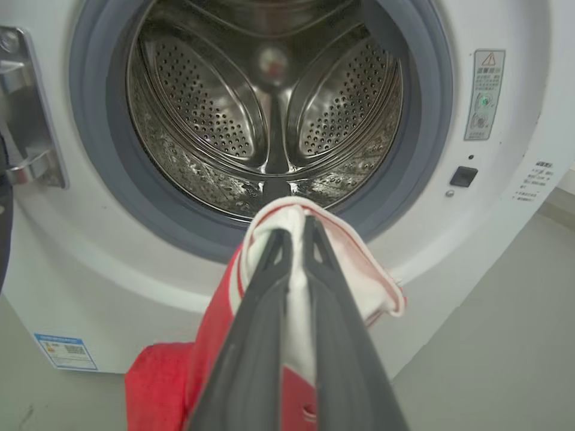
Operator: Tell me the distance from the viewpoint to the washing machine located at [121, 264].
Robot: Approx. 37.6 cm.
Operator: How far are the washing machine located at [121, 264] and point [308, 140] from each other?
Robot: Approx. 47.1 cm.
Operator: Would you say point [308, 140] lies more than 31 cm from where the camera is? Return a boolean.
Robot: True
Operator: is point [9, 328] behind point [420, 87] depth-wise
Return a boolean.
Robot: True
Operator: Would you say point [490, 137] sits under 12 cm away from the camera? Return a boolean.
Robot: False
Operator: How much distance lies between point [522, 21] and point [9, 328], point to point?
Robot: Approx. 88.5 cm.
